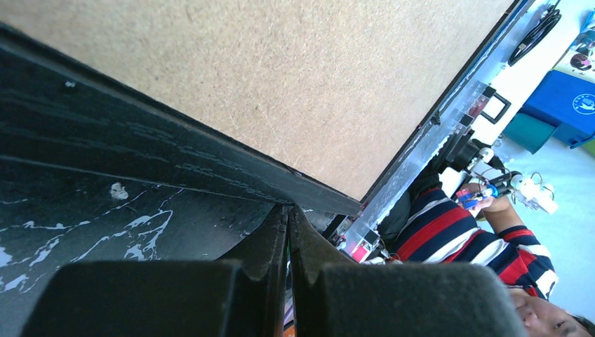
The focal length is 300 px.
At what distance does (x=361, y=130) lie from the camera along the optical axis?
17.8 centimetres

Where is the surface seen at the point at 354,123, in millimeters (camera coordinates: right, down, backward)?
(33, -25, -162)

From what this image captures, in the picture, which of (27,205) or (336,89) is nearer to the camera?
(27,205)

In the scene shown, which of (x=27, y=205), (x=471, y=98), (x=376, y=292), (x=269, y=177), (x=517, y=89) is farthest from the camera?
(x=517, y=89)

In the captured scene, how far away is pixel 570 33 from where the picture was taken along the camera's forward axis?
6.949ft

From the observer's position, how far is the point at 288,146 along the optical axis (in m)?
0.121

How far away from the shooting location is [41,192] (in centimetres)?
6.4

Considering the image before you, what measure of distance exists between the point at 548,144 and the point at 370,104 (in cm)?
275.3

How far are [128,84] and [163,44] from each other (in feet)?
0.033

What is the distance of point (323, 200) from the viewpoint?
0.673 feet

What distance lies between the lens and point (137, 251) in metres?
0.101

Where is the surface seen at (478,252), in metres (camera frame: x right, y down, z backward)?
(0.615, 0.267, -0.992)

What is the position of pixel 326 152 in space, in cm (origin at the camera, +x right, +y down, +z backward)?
(1.8, -1.0, -15.7)

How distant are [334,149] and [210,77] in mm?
102

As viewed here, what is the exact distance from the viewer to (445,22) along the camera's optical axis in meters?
0.177

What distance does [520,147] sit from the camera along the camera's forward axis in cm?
221.3

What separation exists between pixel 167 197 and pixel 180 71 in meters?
0.047

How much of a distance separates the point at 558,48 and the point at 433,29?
2747 millimetres

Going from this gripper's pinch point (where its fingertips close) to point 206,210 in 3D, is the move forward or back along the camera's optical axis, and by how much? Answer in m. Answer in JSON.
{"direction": "back", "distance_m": 0.030}

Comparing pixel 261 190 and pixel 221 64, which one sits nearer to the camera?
pixel 221 64

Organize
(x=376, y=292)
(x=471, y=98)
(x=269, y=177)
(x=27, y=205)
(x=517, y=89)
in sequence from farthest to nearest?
(x=517, y=89) → (x=471, y=98) → (x=269, y=177) → (x=27, y=205) → (x=376, y=292)

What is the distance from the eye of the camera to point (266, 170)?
0.367ft

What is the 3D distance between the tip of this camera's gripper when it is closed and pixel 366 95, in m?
0.068

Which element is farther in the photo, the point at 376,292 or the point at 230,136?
the point at 230,136

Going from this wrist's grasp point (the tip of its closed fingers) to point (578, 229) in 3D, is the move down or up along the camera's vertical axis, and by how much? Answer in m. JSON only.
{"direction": "down", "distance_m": 0.380}

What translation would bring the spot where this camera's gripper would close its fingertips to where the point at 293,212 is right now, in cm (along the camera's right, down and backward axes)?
(0.3, -0.1, 2.3)
